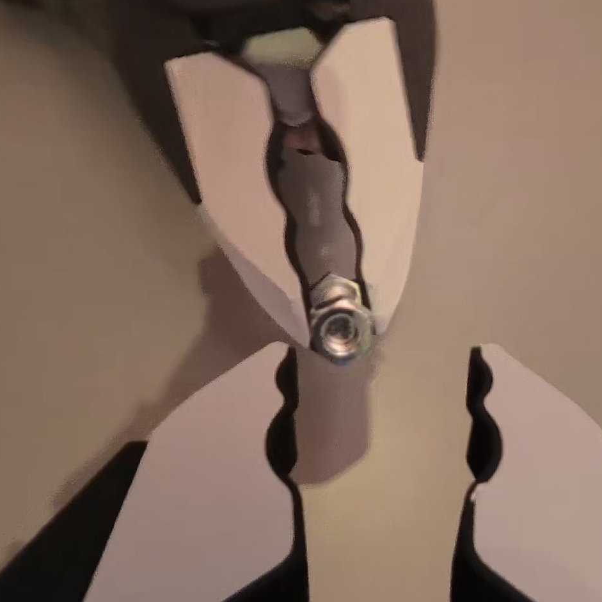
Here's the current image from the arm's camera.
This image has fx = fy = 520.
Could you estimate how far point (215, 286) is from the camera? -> Depth: 0.322 m.
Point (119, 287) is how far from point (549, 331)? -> Approximately 0.263 m.
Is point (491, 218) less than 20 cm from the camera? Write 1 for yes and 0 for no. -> 0
